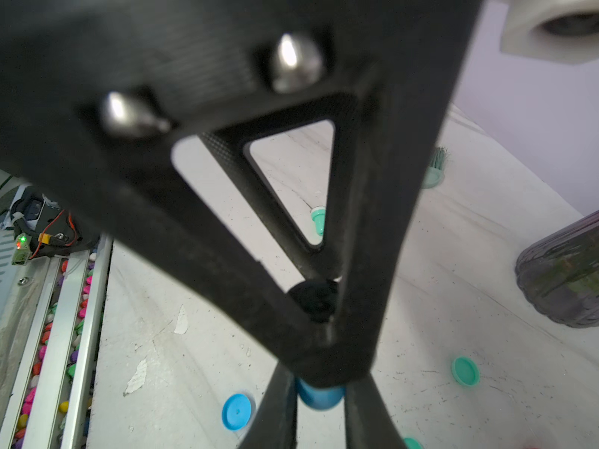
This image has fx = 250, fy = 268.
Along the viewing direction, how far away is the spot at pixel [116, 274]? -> The depth is 32.5 cm.
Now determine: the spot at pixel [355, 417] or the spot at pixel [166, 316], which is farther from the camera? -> The spot at pixel [166, 316] is the farther one.
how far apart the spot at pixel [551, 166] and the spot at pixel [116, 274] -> Approximately 71.9 cm.
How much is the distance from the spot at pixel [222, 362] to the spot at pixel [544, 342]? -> I'd say 36.8 cm.
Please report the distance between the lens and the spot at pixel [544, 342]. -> Close to 27.9 cm.
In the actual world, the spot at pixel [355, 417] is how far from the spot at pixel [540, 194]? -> I'd say 55.4 cm.
